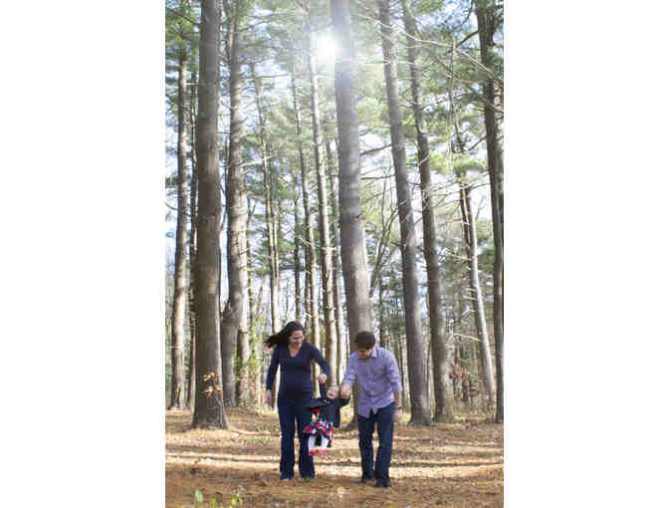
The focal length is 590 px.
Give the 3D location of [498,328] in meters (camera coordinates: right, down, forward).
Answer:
(1.75, 0.79, 6.27)

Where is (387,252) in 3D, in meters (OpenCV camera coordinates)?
(0.59, -0.02, 6.54)

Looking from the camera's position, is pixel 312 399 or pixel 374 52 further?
pixel 374 52

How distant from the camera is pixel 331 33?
626cm

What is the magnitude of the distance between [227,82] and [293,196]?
1.59m

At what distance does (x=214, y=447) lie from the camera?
6.05 metres

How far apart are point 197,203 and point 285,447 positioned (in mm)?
2984

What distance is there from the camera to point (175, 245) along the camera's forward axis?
8078 millimetres

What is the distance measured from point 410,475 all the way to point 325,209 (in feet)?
9.56

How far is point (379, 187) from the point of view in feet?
20.7

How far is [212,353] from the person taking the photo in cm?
657

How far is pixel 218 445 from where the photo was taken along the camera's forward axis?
6.11 meters

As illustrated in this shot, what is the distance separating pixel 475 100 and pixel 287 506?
438cm

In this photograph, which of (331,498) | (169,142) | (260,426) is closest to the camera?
(331,498)

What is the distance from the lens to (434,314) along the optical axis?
23.2ft

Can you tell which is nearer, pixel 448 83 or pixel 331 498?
pixel 331 498

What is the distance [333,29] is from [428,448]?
4.47 meters

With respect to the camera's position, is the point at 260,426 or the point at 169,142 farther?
the point at 169,142

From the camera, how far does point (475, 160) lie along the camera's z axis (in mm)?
6305

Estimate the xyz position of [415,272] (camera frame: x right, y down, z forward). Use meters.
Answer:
(0.93, 0.21, 6.73)

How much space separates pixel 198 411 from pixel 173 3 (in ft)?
14.4

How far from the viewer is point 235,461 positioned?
5625 millimetres

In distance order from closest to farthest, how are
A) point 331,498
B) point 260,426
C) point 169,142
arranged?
point 331,498, point 260,426, point 169,142
